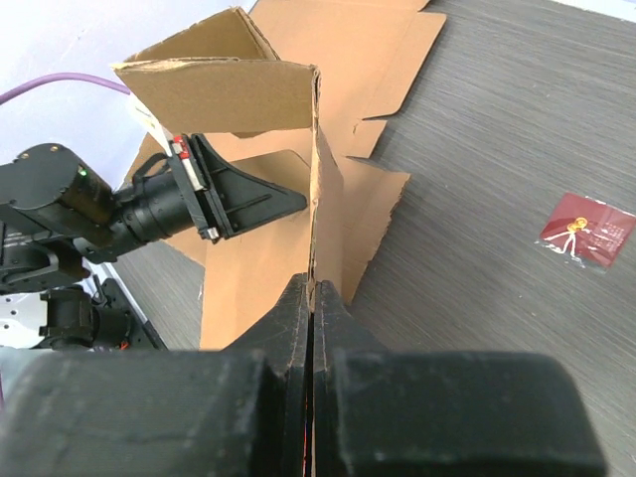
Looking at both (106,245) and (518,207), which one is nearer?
(106,245)

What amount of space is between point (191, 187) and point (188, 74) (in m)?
0.227

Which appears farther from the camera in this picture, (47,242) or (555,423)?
(47,242)

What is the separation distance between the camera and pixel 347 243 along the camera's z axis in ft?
1.675

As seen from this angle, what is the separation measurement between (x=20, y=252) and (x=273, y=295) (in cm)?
26.7

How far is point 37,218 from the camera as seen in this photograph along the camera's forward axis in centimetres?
28.2

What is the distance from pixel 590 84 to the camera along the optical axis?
435 millimetres

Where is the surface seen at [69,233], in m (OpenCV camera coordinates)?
(-0.197, -0.004, 0.304)

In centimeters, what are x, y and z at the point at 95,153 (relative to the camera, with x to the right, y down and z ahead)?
(-43.9, -16.6, 75.8)

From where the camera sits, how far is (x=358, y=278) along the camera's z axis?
49.1 centimetres

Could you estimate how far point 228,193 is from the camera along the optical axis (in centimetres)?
36.2

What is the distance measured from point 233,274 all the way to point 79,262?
21.7 cm

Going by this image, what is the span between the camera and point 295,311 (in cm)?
10.4

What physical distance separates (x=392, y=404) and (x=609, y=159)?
19.40 inches

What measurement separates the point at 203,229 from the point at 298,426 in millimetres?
296

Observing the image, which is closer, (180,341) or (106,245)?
(106,245)

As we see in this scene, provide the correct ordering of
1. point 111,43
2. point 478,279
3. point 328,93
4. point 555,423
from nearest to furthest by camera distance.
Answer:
point 555,423
point 478,279
point 328,93
point 111,43

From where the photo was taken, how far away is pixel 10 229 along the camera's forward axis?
32.4 cm

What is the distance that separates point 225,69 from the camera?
118 millimetres

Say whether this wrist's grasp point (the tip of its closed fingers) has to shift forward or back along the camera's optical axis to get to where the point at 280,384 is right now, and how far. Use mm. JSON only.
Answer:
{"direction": "back", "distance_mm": 104}

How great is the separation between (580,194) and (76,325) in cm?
65.1

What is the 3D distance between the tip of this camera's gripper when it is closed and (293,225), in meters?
0.366

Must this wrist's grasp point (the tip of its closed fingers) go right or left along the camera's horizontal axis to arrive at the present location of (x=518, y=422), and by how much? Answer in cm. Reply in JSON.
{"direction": "right", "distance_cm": 1.9}

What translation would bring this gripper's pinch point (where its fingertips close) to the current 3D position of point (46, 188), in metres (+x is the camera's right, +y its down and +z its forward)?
(-0.192, -0.053, 0.125)

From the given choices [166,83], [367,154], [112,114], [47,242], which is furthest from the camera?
[112,114]

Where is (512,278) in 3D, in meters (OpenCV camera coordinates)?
(0.209, 0.044, 0.420)

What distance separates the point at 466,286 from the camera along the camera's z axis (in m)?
0.439
